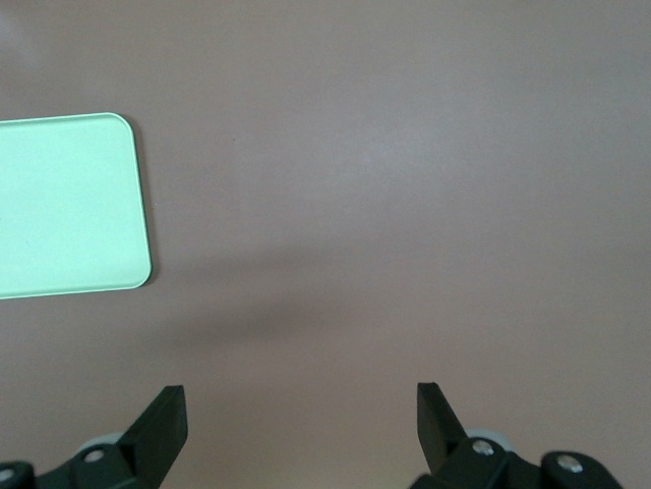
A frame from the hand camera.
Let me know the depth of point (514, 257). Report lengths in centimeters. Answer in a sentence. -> Looking through the camera, point (514, 257) is about 61.1 centimeters away.
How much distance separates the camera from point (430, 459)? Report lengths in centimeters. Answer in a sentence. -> Measured from the camera, point (430, 459) is 12.7 centimeters away.
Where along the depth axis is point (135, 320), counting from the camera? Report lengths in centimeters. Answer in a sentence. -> The distance between the lens and point (135, 320) is 62.5 centimeters.
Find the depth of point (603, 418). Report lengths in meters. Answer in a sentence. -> The distance between the lens and point (603, 418) is 0.644 meters.
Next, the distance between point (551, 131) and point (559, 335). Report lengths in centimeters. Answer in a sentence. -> A straight line from point (551, 131) to point (559, 335) would be 32.0 centimeters long.
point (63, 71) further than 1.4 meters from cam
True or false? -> false
